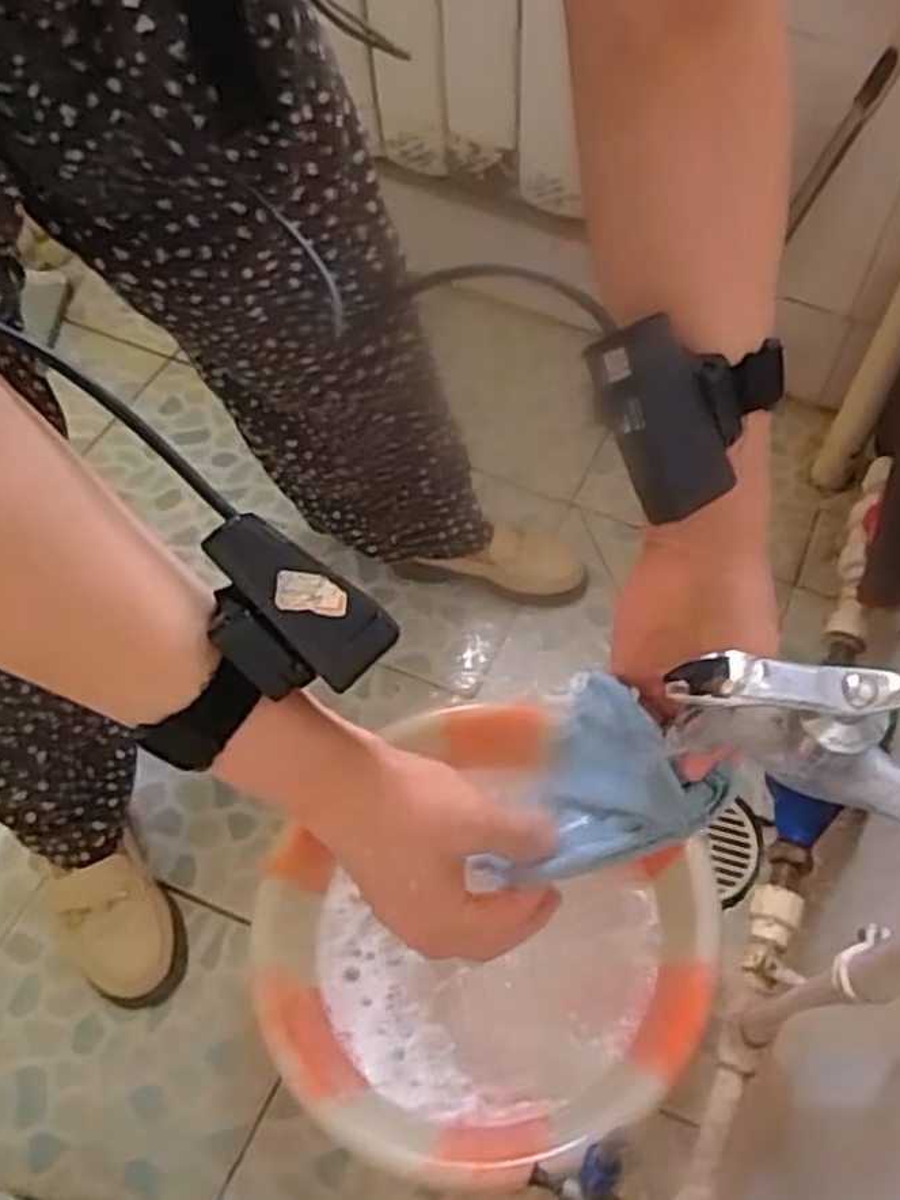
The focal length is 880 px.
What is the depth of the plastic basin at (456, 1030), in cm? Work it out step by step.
Edges: (483, 703), (483, 1191)
Actual span ≈ 44.8 cm
Span in the image = 1191 - 703 = 488 px
Depth = focal length * actual span / span in the image = 880 * 44.8 / 488 = 80.8 cm
